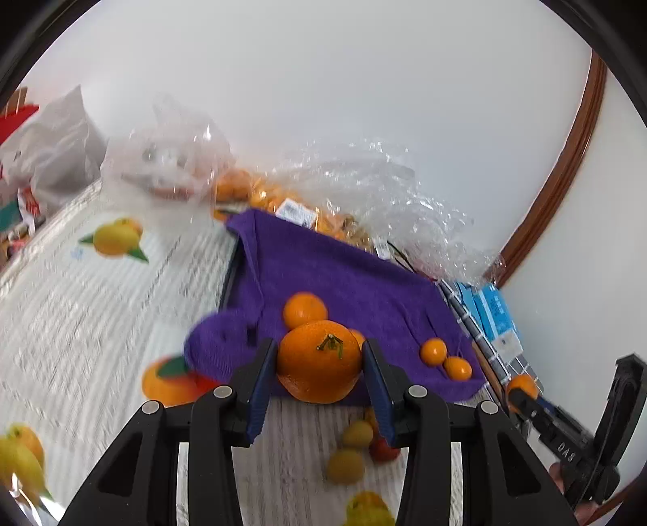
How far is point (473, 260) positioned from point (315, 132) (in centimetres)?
52.3

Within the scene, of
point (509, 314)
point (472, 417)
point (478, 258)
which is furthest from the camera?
point (478, 258)

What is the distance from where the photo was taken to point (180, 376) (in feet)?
0.479

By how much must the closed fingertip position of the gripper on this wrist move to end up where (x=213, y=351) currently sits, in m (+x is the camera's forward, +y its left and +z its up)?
(0.014, 0.067, -0.010)

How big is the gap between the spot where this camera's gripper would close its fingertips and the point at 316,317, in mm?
85

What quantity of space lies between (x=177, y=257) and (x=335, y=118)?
13.81 inches

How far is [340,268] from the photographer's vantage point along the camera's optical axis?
0.348m

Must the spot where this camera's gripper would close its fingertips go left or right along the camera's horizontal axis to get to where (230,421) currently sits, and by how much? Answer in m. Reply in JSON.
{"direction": "left", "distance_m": 0.027}

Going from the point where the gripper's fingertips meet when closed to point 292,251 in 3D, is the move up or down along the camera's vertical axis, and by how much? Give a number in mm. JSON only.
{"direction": "up", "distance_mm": 72}

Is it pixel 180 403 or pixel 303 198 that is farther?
pixel 303 198

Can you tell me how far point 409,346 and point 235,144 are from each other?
0.422 metres

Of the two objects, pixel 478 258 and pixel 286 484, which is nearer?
pixel 286 484

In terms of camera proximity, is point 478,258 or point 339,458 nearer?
point 339,458

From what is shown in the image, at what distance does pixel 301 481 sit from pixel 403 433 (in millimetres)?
117

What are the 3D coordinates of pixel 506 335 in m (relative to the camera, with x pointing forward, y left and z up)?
(0.347, -0.338, -0.098)

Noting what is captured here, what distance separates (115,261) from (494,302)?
1.981 ft

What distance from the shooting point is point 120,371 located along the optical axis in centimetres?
12.1

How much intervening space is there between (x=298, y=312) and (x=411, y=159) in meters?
0.411

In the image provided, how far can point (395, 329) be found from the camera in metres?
0.305

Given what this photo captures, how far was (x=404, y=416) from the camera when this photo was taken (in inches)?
2.69

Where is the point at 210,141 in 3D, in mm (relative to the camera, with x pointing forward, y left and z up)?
(203, 108, 139)

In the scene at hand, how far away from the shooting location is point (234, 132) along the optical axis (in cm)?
36.2

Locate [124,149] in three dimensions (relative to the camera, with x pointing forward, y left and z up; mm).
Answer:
(186, 220, 148)

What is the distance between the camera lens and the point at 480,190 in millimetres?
494

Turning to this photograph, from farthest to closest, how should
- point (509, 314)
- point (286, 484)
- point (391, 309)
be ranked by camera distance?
point (509, 314) > point (391, 309) > point (286, 484)

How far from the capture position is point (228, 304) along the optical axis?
0.197 meters

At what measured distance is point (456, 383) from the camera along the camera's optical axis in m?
0.227
